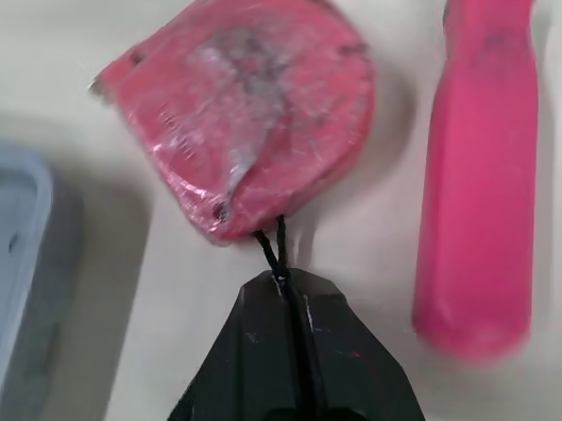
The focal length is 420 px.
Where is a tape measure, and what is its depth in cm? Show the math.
Position in the image: (248, 110)
Opposite edges: (157, 171), (351, 26)
Apparent span = sqrt((351 - 157)^2 + (171 - 26)^2) = 242 px
Actual span ≈ 5.5 cm
Distance = focal length * actual span / apparent span = 420 * 5.5 / 242 = 9.5 cm
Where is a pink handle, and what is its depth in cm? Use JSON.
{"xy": [475, 174], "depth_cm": 8.3}
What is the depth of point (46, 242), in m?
0.099
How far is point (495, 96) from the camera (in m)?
0.086
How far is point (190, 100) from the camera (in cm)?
9.6
